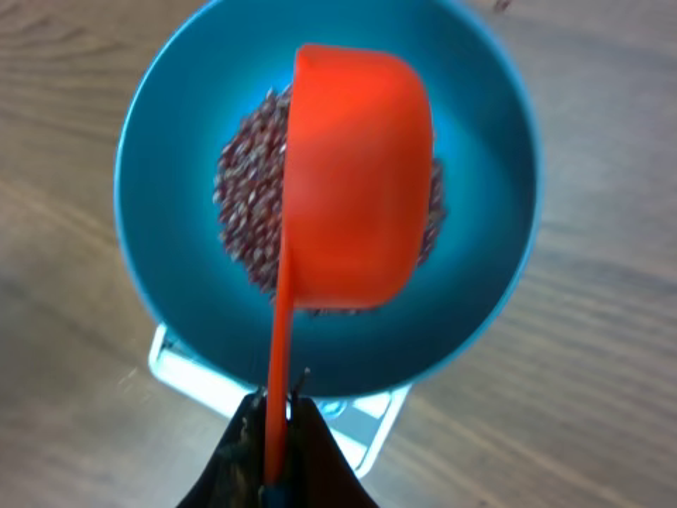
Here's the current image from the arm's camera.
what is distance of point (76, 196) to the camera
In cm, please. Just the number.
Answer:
30.6
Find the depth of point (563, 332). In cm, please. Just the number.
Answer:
26.0
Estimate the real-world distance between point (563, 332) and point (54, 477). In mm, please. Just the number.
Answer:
362
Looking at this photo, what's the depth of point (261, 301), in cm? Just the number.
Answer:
23.7
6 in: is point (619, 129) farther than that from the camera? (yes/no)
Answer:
yes
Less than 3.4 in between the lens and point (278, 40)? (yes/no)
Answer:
no
